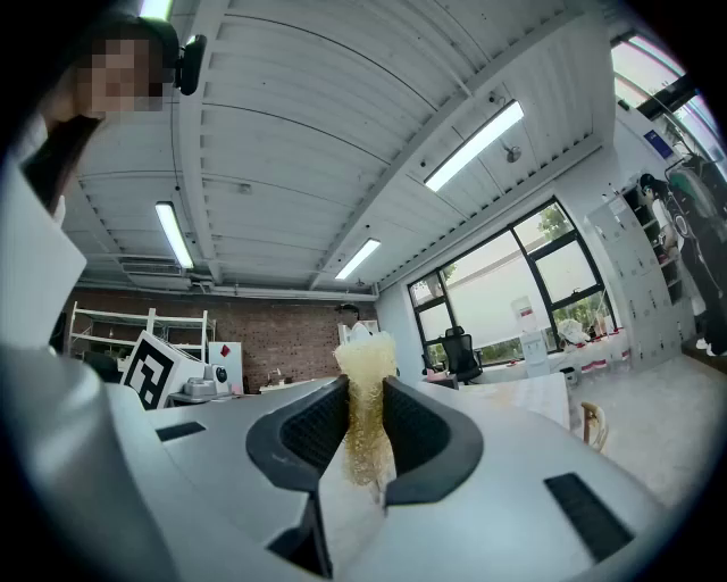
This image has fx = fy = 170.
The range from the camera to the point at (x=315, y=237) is 8.5 ft.
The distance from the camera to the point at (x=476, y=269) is 10.0 ft.
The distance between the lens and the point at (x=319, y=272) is 10.8 ft.
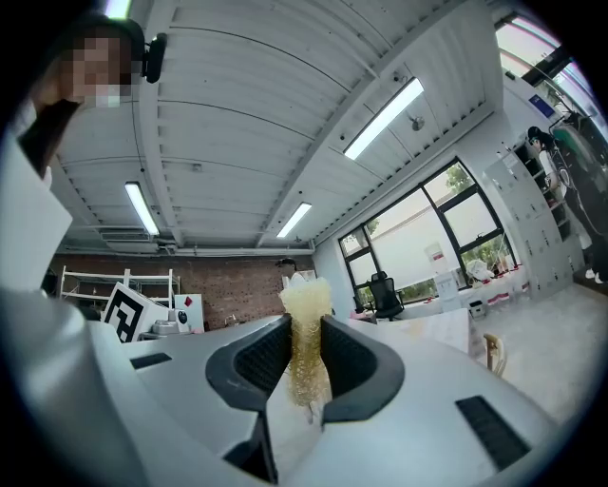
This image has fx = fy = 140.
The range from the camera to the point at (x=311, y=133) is 5.2 ft.
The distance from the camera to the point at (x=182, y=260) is 9.5 ft.
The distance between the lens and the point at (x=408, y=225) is 9.1 ft.
